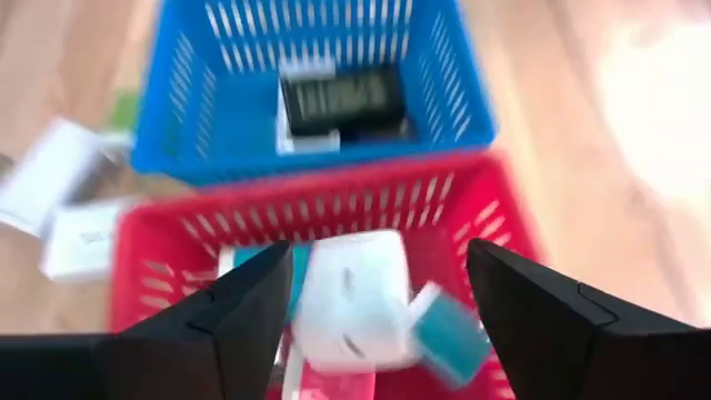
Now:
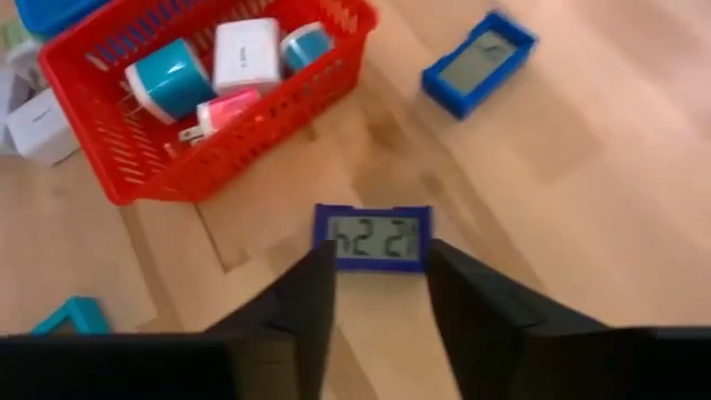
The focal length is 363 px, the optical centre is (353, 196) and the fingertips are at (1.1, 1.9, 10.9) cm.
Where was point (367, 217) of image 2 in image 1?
out of view
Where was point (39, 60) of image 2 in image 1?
[119, 221]
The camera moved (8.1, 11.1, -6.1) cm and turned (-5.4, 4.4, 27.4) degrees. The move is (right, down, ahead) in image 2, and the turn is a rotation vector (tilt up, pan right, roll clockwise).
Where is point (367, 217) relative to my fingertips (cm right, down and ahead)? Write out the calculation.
Same point in image 1: out of view, so can't triangulate
Depth: about 18.7 cm
Right of the camera = (x - centre x) * depth / focal length = (367 - 353) * 18.7 / 363 = 0.7 cm
Down from the camera = (y - centre y) * depth / focal length = (217 - 196) * 18.7 / 363 = 1.1 cm
From the fingertips = (right, down, depth) - fingertips = (0.7, 1.1, 18.7) - (1.1, 1.9, 10.9) = (-0.4, -0.8, 7.8) cm
Between the fingers? no
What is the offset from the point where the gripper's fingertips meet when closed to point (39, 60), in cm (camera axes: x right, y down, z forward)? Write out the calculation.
Same point in image 1: (119, 221)
Lens distortion: small
Without the rotation = (119, 221) rotated by (5.4, -4.4, -27.4) degrees = (115, 304)
Disparity in y = 304 - 60 = 244 px
Pixels from centre = 304 - 196 = 108 px
Depth = (focal length * move down - pixels from centre * move ahead) / disparity = (363 * 11.1 - 108 * (-6.1)) / 244 = (4029.3 - (-658.8)) / 244 = 4688.1 / 244 = 19.2 cm
Right of the camera: about -16.8 cm
Down from the camera: about -7.3 cm
From the fingertips = (right, down, depth) - fingertips = (-16.8, -7.3, 19.2) - (1.1, 1.9, 10.9) = (-17.9, -9.2, 8.3) cm
Between the fingers? no
